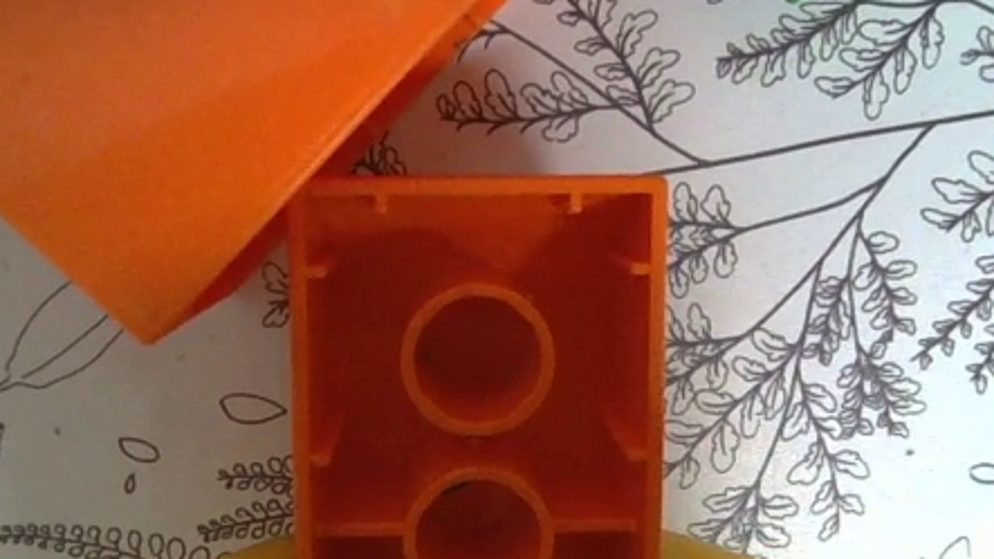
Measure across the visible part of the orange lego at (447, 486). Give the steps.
Physical size ≈ 3.1 cm
Edges: (297, 486), (658, 486)
Size in pixels = 658 - 297 = 361 px
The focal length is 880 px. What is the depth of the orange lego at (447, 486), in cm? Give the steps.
Depth = focal length * physical size / size in pixels = 880 * 3.1 / 361 = 7.6 cm
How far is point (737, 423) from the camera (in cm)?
10.0
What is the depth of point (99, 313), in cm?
9.4
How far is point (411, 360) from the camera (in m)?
0.07
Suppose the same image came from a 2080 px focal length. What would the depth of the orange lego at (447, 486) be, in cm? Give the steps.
Depth = focal length * physical size / size in pixels = 2080 * 3.1 / 361 = 17.9 cm
